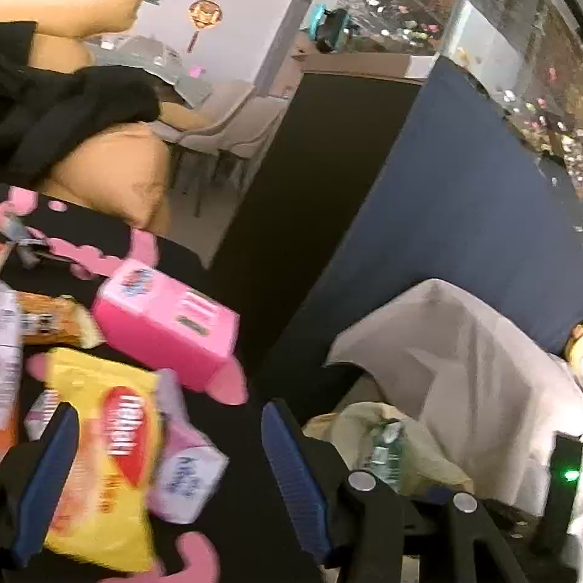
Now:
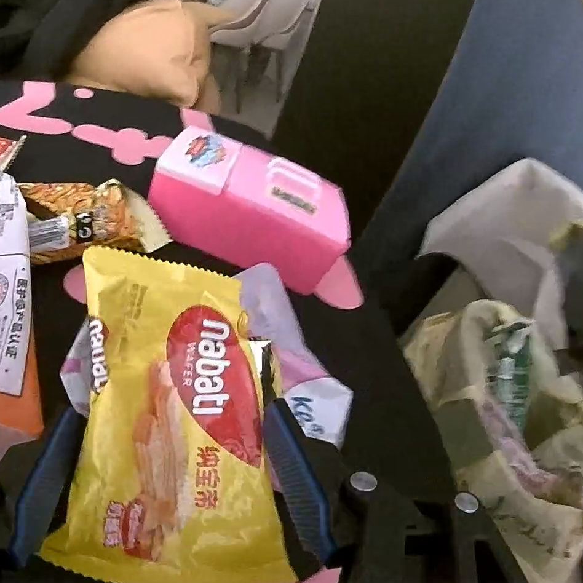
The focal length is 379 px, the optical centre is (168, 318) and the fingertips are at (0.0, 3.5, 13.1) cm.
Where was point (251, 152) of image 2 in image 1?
[172, 284]
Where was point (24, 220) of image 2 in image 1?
[17, 325]
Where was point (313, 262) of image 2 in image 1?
[202, 370]
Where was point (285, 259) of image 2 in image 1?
[181, 366]
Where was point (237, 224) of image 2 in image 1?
[149, 339]
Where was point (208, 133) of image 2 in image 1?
[143, 266]
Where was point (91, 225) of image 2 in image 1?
[49, 322]
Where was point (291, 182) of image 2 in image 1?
[194, 311]
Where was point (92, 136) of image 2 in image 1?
[59, 249]
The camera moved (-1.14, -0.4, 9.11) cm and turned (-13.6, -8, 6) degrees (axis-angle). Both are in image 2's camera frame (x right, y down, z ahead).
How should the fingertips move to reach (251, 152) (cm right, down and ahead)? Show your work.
In image 1: (172, 284)
Lens distortion: too large to triangulate
Estimated depth ~ 21.2 cm
Right of the camera ~ 5.1 cm
Down from the camera ~ -10.2 cm
From the fingertips = (right, down, depth) - fingertips = (5.1, -10.2, 21.2) - (0.0, 3.5, 13.1) = (5.1, -13.7, 8.1) cm
Between the fingers? no
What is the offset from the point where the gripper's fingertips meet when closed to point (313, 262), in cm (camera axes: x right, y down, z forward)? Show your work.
In image 1: (202, 370)
Lens distortion: too large to triangulate
Estimated depth ~ 19.6 cm
Right of the camera ~ 8.0 cm
Down from the camera ~ -3.1 cm
From the fingertips = (right, down, depth) - fingertips = (8.0, -3.1, 19.6) - (0.0, 3.5, 13.1) = (8.0, -6.6, 6.5) cm
Between the fingers? no
